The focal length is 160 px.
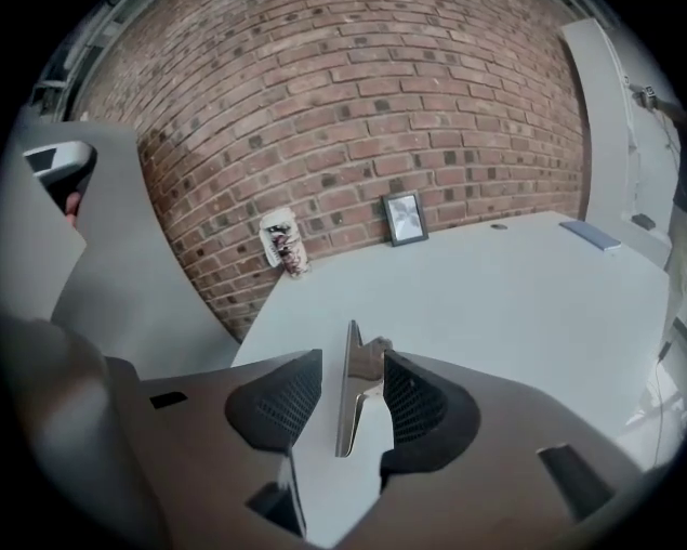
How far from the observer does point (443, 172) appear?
396mm

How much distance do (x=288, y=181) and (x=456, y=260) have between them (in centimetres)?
48.5

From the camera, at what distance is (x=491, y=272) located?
0.837 feet

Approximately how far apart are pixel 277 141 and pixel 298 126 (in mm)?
69

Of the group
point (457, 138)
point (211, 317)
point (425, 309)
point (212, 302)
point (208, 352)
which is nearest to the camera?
point (425, 309)

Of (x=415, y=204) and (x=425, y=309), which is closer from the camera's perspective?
(x=425, y=309)

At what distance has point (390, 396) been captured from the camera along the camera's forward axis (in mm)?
93

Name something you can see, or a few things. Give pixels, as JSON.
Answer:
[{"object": "clip", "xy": [352, 392]}]

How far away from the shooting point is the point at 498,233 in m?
0.367

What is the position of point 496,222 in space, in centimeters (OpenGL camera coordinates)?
(53.9, 18.6, -42.7)

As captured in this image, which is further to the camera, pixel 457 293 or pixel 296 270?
pixel 296 270

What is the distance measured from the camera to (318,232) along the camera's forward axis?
1.620ft

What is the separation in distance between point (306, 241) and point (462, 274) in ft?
1.432

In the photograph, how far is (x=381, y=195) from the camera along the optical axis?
438mm

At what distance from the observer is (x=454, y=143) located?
346 millimetres

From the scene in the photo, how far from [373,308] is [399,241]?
0.842ft

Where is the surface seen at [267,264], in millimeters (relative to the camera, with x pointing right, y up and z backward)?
(-267, 35, -546)

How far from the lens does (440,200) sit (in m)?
0.441
